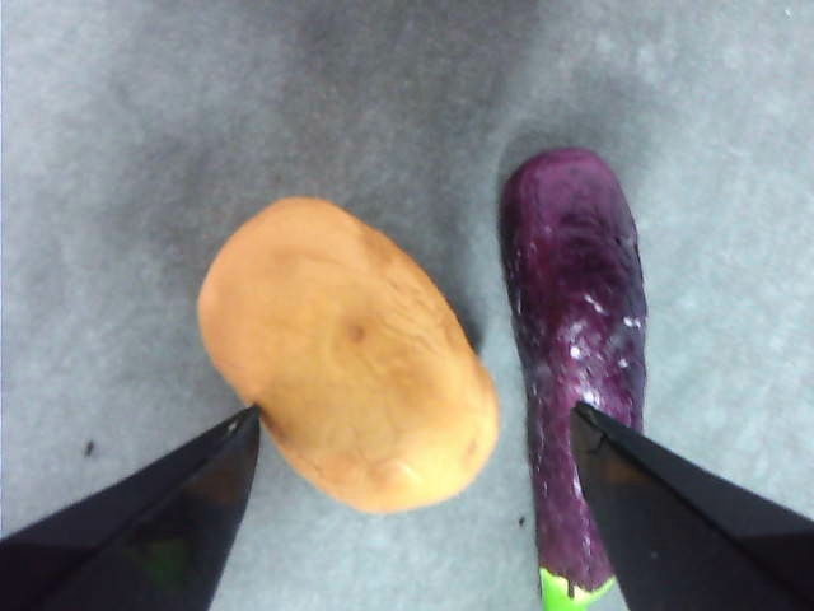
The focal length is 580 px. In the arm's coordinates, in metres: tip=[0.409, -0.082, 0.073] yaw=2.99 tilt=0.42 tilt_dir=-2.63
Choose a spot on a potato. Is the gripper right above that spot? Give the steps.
Potato: at (332, 334)
Spot straight below the gripper: (405, 413)
Gap right in the image ~ -0.017 m
Gap up in the image ~ 0.020 m
Image right, in the arm's axes = (cos(yaw), sin(yaw)) = (cos(2.99), sin(2.99)) = (-0.989, 0.151)
Image up, in the arm's axes = (-sin(yaw), cos(yaw)) = (-0.151, -0.989)
Move = gap right * image right + gap up * image up = -0.017 * (-0.989, 0.151) + 0.020 * (-0.151, -0.989) = (0.014, -0.022) m
Goal = tip + move = (0.409, -0.082) + (0.014, -0.022) = (0.423, -0.104) m
Length of the move = sqrt(0.014**2 + (-0.022)**2) = 0.026 m
Lined up (within 0.02 m)? 0.026 >= 0.02, so no
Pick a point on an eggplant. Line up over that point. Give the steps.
Eggplant: at (569, 247)
Spot straight below the gripper: (405, 413)
Gap right in the image ~ 0.056 m
Gap up in the image ~ 0.039 m
Image right, in the arm's axes = (cos(yaw), sin(yaw)) = (cos(2.99), sin(2.99)) = (-0.989, 0.151)
Image up, in the arm's axes = (-sin(yaw), cos(yaw)) = (-0.151, -0.989)
Move = gap right * image right + gap up * image up = 0.056 * (-0.989, 0.151) + 0.039 * (-0.151, -0.989) = (-0.061, -0.030) m
Goal = tip + move = (0.409, -0.082) + (-0.061, -0.030) = (0.348, -0.112) m
Length of the move = sqrt((-0.061)**2 + (-0.030)**2) = 0.068 m
Lined up before the move (within 0.02 m)? 0.068 >= 0.02, so no
